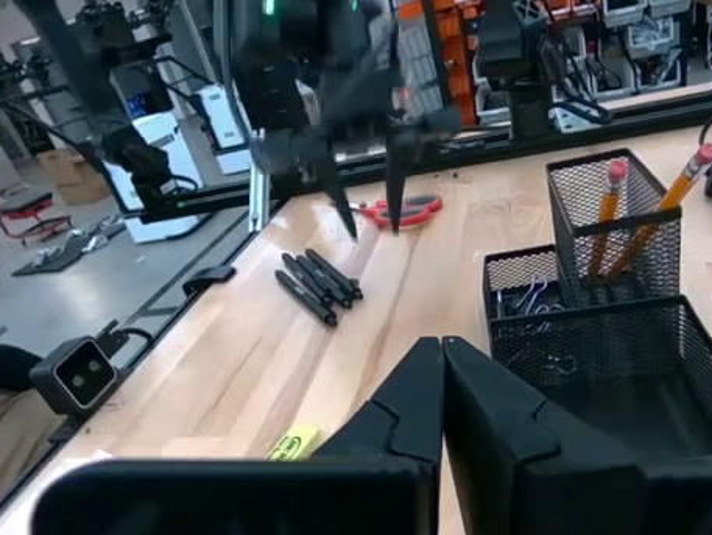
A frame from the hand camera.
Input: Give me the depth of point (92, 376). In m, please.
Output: About 0.421 m.
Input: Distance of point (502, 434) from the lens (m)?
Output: About 0.063 m.
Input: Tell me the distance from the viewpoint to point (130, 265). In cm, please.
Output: About 319.7 cm.
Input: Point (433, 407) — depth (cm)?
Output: About 7.1 cm.
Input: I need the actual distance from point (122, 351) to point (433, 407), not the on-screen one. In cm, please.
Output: About 46.0 cm.
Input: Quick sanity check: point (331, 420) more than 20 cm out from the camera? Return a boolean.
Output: True
